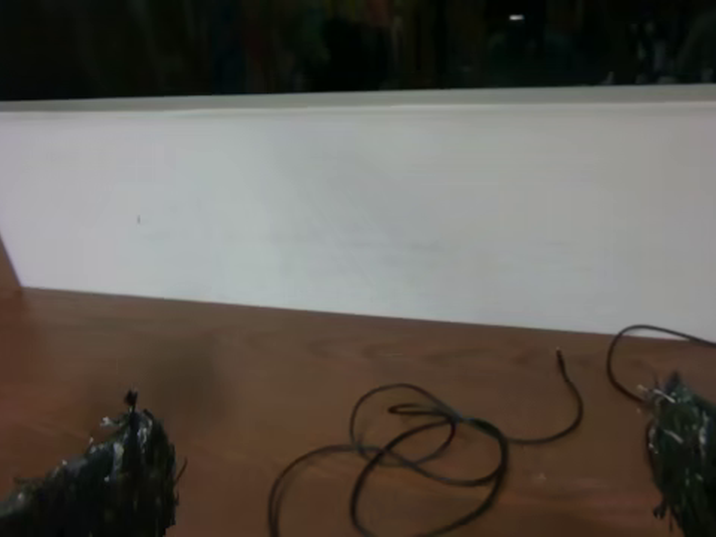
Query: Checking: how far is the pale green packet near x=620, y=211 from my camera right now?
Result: This image doesn't seem to have a pale green packet in it.
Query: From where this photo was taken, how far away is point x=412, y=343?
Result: 0.788 m.
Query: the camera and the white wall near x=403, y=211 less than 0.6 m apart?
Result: No.
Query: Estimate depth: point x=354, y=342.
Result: 0.807 m.
